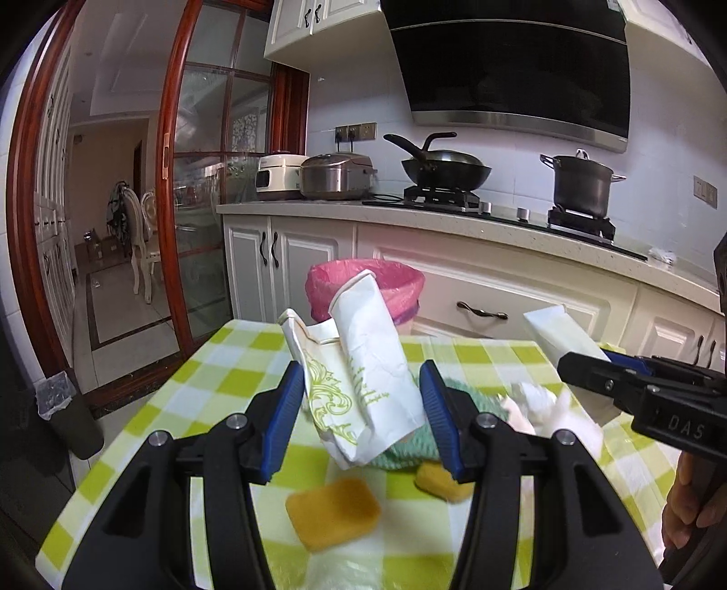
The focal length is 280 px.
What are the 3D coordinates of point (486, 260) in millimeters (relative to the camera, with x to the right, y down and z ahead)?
(278, -87, 583)

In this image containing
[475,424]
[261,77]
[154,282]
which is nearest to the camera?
[475,424]

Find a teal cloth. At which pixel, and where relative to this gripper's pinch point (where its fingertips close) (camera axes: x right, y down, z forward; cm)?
[405, 454], offset (3.7, 10.0, 8.5)

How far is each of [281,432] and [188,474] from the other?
3.6 cm

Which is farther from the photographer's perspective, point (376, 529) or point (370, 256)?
point (370, 256)

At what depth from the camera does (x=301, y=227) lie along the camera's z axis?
877 mm

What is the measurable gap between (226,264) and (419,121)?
1113 millimetres

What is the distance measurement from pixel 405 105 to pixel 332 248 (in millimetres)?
851

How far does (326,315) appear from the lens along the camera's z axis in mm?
545

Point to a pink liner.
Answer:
(400, 283)

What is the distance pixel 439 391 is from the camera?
95mm

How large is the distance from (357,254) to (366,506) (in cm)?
67.8

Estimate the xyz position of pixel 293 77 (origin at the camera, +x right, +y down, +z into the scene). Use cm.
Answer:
(-41.9, -135.2, 128.0)

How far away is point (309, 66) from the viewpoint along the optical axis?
46.62 inches

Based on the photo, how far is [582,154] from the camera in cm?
55.1

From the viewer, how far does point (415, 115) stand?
996 millimetres

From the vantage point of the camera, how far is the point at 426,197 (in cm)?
83.7

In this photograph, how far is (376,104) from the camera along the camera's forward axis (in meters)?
1.155

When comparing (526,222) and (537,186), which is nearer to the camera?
(526,222)

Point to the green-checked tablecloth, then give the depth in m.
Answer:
(218,376), 0.350 m
